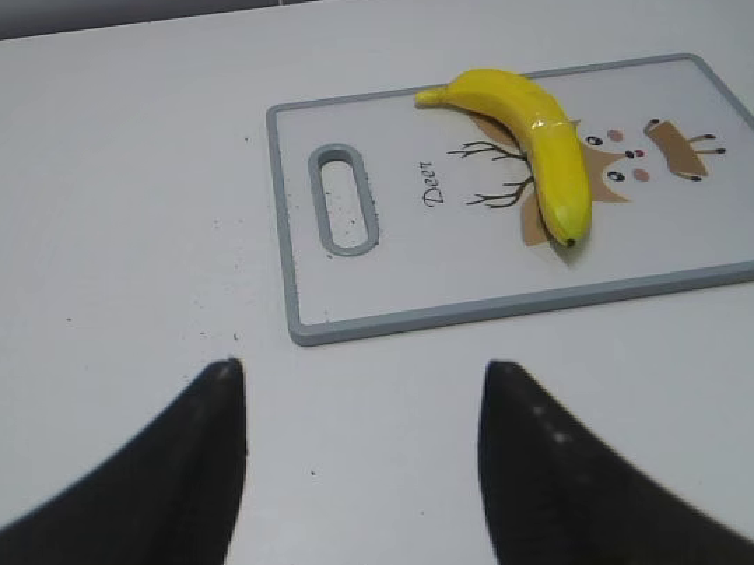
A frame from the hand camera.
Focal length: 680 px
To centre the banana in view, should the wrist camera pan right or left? right
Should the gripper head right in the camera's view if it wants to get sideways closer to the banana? yes
